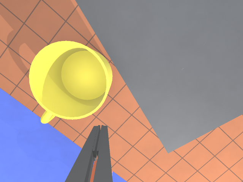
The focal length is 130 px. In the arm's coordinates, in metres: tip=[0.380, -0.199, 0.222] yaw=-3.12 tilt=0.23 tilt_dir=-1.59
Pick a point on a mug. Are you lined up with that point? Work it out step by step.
Mug: pixel (69, 80)
Going straight down, the gripper lands at: (111, 89)
Gap right in the image ~ -0.073 m
Gap up in the image ~ 0.018 m
Image right, in the arm's axes = (cos(yaw), sin(yaw)) = (cos(-3.12), sin(-3.12)) = (-1.000, -0.022)
Image up, in the arm's axes = (-sin(yaw), cos(yaw)) = (0.022, -1.000)
Move = gap right * image right + gap up * image up = -0.073 * (-1.000, -0.022) + 0.018 * (0.022, -1.000) = (0.073, -0.016) m
Target = tip + move = (0.380, -0.199) + (0.073, -0.016) = (0.453, -0.215) m
Distance to move = sqrt(0.073**2 + (-0.016)**2) = 0.075 m
Lined up (within 0.02 m)? 0.075 >= 0.02, so no
